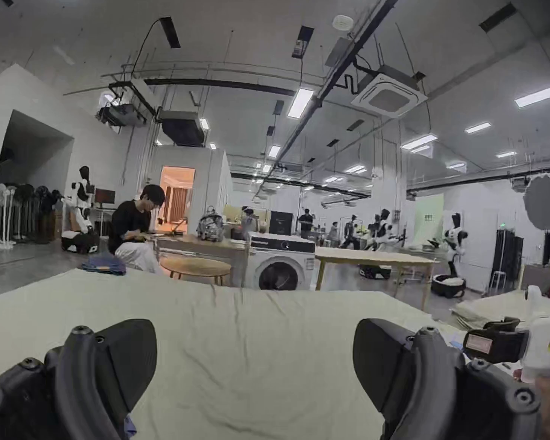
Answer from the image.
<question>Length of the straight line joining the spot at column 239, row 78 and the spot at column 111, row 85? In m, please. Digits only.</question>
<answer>3.60</answer>
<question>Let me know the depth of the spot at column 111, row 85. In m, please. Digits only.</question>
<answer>3.24</answer>
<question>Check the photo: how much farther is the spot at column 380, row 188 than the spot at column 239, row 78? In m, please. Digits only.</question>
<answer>1.35</answer>
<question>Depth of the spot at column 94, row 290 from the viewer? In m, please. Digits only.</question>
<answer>0.68</answer>
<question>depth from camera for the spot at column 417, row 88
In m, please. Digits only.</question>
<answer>2.60</answer>
